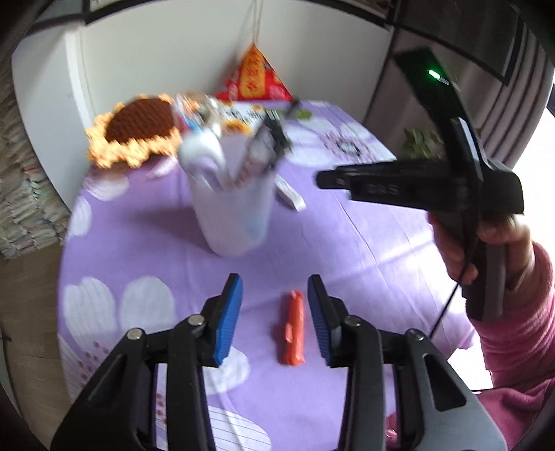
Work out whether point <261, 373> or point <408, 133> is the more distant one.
point <408, 133>

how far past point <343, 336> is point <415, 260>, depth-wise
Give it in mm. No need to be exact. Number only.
167

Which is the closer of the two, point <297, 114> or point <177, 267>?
point <177, 267>

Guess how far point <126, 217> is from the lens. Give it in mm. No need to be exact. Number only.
216

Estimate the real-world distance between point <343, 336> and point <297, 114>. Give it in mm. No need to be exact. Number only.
425

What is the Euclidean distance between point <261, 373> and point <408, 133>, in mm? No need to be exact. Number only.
751

